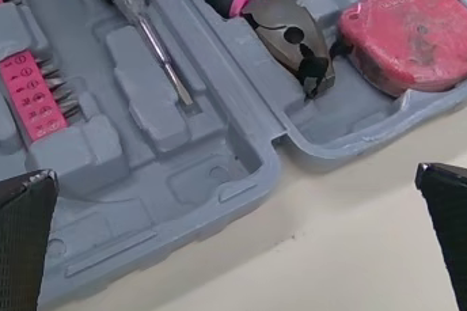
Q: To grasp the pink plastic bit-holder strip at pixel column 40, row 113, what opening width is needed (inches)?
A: about 0.6in
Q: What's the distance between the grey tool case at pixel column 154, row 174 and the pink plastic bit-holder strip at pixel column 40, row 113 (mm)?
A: about 54mm
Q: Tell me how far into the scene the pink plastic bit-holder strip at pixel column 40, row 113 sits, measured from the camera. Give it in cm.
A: about 22.3cm
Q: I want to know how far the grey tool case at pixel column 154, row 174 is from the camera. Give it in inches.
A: about 8.5in
